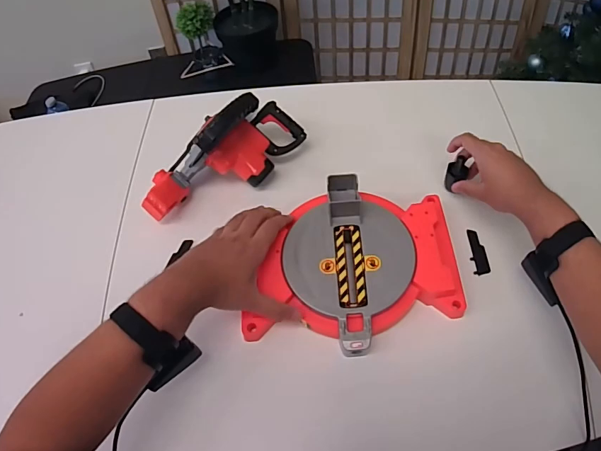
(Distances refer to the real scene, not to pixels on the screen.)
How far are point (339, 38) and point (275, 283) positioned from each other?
3.397 ft

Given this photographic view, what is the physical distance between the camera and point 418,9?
3.776 feet

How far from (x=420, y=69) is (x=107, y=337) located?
130.7cm

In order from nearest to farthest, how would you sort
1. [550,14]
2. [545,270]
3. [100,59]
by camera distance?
[545,270]
[550,14]
[100,59]

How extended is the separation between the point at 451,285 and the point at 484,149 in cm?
16.7

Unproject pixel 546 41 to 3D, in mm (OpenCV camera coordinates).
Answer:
(744, -543, 1069)

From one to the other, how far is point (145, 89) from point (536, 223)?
112.3 cm

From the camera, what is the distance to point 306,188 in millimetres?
592

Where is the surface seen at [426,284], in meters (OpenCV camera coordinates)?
(0.140, 0.067, 0.467)

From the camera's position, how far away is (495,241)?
52.3 cm

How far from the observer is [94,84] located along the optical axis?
1244mm

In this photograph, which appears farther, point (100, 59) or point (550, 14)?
point (100, 59)

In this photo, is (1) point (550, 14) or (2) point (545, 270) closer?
(2) point (545, 270)

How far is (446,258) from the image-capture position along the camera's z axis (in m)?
0.481

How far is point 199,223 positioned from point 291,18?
2.980 feet

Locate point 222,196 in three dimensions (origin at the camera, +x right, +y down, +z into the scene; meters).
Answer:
(-0.107, -0.039, 0.594)

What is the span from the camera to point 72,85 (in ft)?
4.187

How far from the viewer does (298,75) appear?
121.7cm

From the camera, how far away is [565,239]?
380 mm

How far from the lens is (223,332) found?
1.616 ft

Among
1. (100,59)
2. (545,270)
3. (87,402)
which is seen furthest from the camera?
(100,59)

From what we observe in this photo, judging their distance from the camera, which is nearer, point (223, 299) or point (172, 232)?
point (223, 299)

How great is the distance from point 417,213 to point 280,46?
0.851 meters
